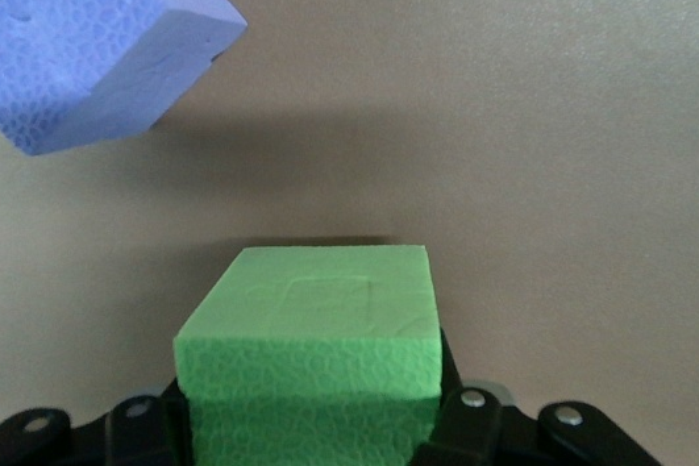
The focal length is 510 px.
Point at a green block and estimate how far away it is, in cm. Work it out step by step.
Position in the image: (310, 357)
Endpoints: (177, 361), (441, 361)
Apparent size = 441 - 177 = 264 px
Real size ~ 5.9 cm
Depth = focal length * real size / apparent size = 510 * 5.9 / 264 = 11.4 cm
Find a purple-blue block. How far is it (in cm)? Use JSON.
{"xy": [78, 23], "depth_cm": 12.6}
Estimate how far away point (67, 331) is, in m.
0.214
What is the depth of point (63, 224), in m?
0.205
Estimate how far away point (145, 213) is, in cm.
20.0
